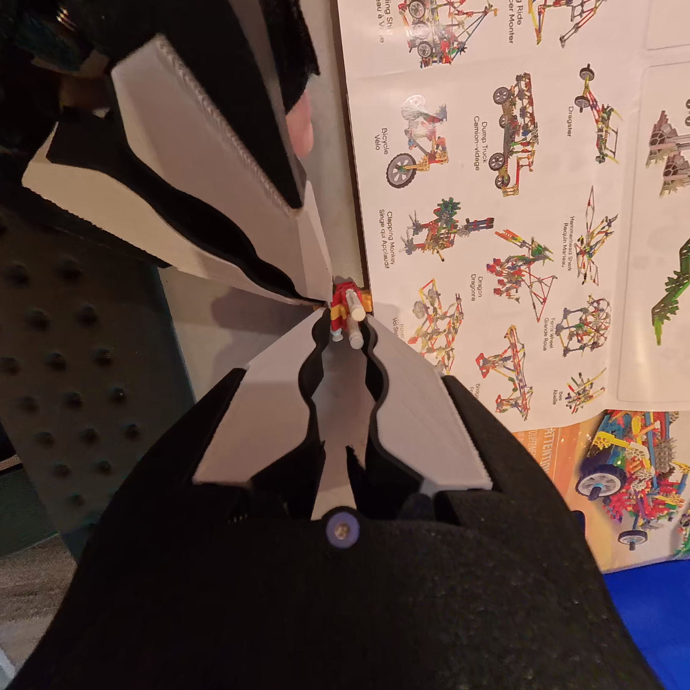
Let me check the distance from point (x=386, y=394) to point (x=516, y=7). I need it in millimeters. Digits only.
174
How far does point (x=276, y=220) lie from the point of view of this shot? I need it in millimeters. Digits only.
83
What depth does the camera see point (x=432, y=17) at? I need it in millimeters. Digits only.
123
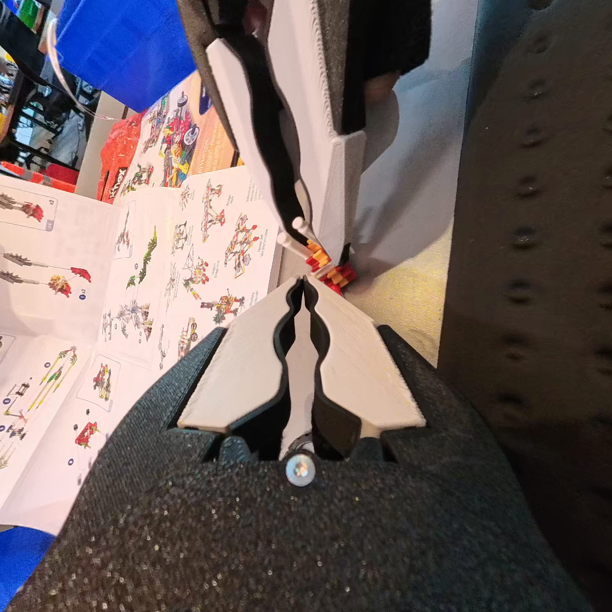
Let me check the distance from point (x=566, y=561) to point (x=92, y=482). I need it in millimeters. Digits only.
138
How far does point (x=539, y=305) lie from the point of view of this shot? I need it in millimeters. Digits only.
97
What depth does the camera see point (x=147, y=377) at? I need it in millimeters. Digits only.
258
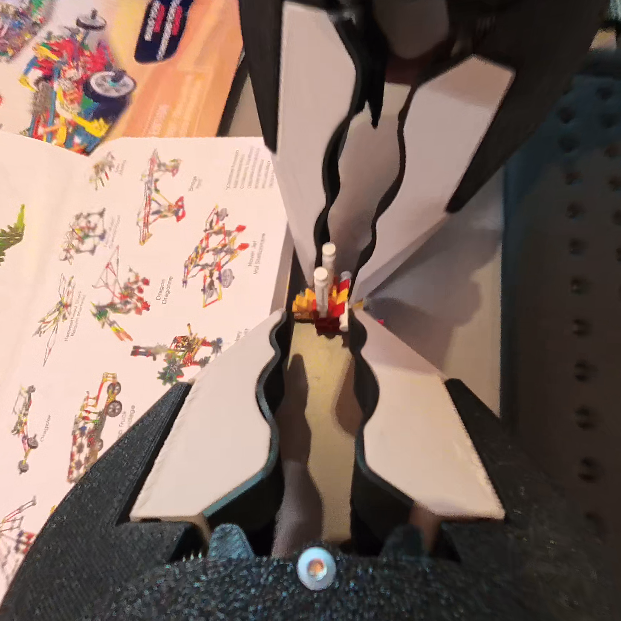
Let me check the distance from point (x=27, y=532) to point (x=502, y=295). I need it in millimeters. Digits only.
259
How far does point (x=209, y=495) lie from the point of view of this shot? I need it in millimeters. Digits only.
62
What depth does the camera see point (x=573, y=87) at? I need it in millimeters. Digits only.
217
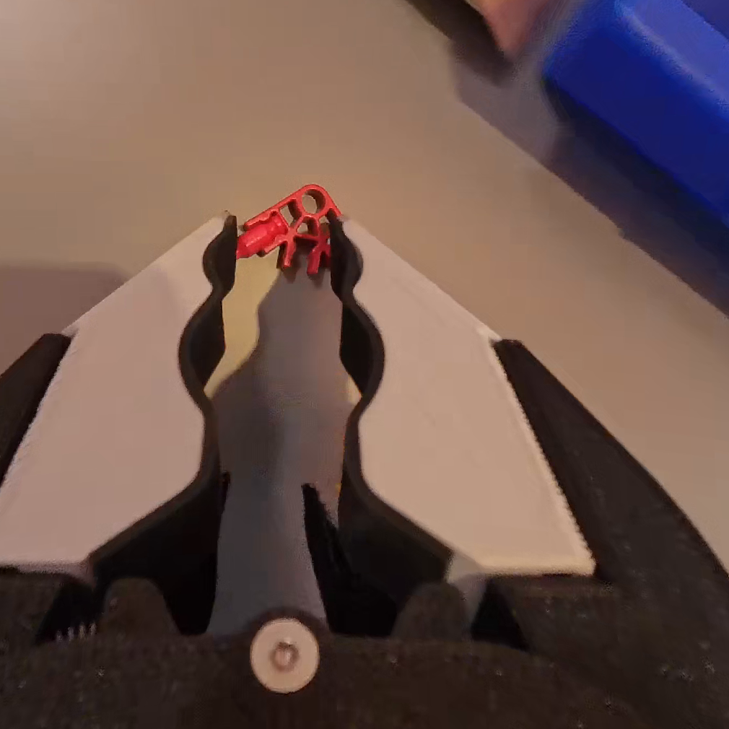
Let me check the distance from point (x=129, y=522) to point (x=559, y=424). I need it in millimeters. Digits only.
58
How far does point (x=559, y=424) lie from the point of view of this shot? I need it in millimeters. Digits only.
86
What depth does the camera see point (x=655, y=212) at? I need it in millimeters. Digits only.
191
